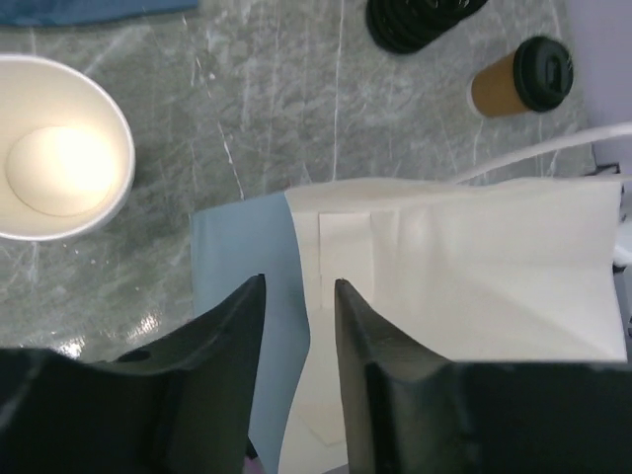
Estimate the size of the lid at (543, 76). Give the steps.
Physical span ≈ 8.1 cm
Edge pixels: (543, 37), (543, 111)
Span in the image = 111 - 37 = 74 px
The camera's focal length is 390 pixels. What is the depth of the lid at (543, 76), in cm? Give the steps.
Distance from the camera = focal length · physical span / span in the image = 390 · 8.1 / 74 = 42.7 cm
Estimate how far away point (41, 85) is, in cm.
20.1
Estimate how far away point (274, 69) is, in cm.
40.8
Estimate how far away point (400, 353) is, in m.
0.08
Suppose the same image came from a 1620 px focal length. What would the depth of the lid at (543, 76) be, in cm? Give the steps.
Distance from the camera = focal length · physical span / span in the image = 1620 · 8.1 / 74 = 177.3 cm
